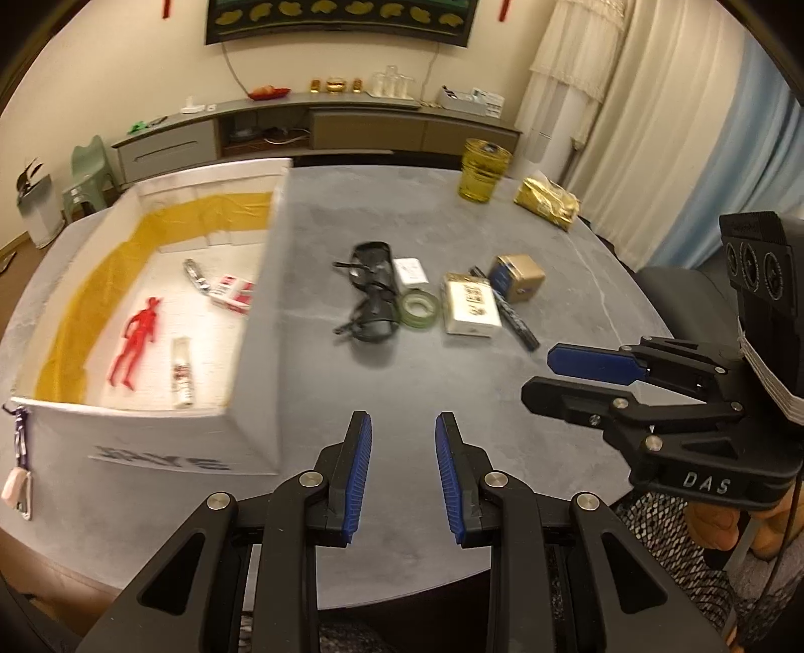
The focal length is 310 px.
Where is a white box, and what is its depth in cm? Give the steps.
Position in the image: (470, 309)
Edge pixels: (442, 303), (496, 307)
Apparent size = √((496 − 442)² + (307 − 303)²) = 54 px
Real size ≈ 6.1 cm
Depth = focal length × real size / apparent size = 310 × 6.1 / 54 = 35.0 cm
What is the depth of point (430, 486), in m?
0.233
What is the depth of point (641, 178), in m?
1.165
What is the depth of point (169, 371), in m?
0.247
